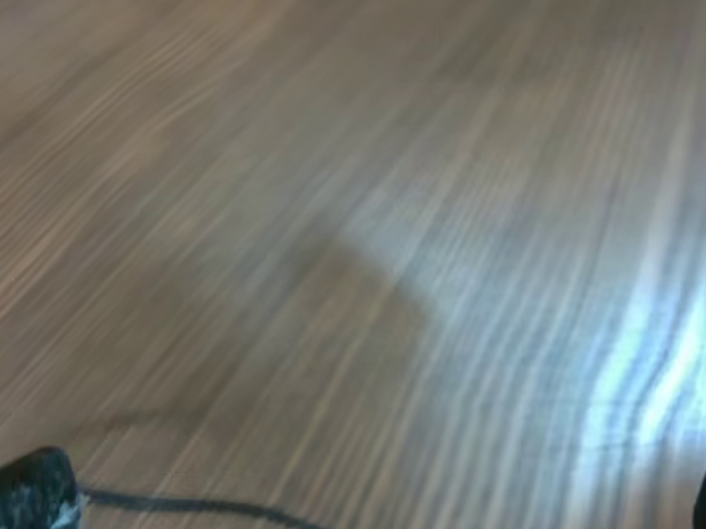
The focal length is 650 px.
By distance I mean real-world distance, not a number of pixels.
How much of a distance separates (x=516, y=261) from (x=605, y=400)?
7.6 centimetres

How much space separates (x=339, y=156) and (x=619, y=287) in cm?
15.3

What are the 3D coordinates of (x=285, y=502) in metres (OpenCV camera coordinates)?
(-0.024, 0.085, 0.234)

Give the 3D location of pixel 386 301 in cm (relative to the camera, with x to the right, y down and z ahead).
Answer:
(1.5, 1.6, 28.2)

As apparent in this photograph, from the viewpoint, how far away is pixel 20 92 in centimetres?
29.4

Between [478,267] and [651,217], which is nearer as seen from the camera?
[478,267]

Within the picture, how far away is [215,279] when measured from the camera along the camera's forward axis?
10.65 inches

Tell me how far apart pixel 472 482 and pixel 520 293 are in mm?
92

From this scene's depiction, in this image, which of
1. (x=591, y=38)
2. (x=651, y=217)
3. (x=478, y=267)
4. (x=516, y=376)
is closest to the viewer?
(x=516, y=376)

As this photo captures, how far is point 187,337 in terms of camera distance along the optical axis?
0.840 feet

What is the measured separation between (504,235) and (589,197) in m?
0.062

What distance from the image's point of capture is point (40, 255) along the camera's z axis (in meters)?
0.260

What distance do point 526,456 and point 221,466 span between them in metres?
0.121

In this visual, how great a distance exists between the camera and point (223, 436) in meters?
0.241

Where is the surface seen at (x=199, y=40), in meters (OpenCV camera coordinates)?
(-0.078, -0.114, 0.332)

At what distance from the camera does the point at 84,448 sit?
9.04 inches

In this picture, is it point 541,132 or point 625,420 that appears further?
point 541,132

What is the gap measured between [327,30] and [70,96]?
13.8 centimetres

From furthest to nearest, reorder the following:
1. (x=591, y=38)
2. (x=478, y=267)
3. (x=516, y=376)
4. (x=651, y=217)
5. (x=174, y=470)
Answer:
(x=591, y=38)
(x=651, y=217)
(x=478, y=267)
(x=516, y=376)
(x=174, y=470)

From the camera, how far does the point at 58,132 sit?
28.8 centimetres

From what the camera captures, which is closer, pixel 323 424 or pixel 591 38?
pixel 323 424

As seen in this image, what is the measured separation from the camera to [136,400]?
0.789 feet

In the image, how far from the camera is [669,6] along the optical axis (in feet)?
1.456
